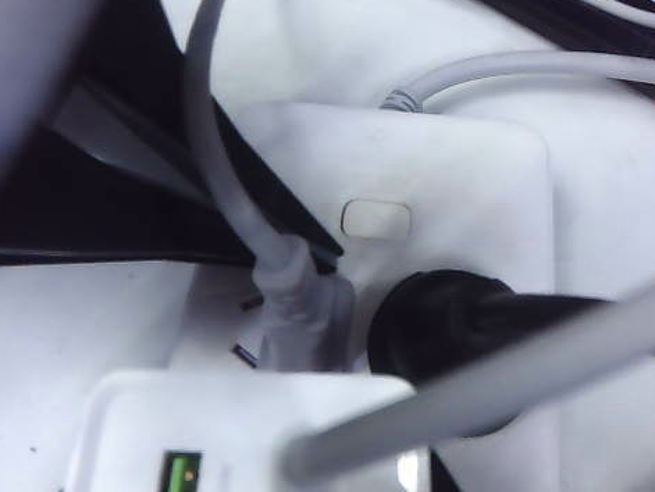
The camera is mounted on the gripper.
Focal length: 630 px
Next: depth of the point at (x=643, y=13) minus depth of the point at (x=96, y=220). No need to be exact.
Around 9 centimetres deeper.
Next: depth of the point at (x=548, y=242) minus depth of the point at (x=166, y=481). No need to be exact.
Around 8 centimetres deeper.
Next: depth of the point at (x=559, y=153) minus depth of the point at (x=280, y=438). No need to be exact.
Around 13 centimetres deeper.
